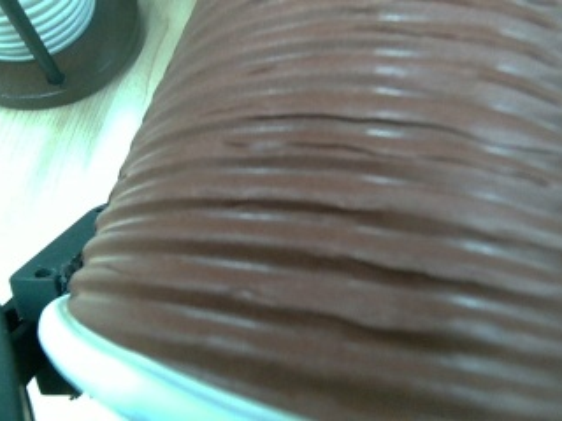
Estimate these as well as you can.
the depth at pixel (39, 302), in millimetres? 66 millimetres
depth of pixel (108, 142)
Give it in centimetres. 19.2 centimetres
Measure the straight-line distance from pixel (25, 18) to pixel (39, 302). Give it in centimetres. 13.4 centimetres
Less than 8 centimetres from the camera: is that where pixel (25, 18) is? no
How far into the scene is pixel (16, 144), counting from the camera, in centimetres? 18.4 centimetres
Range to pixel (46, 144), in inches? 7.3 inches
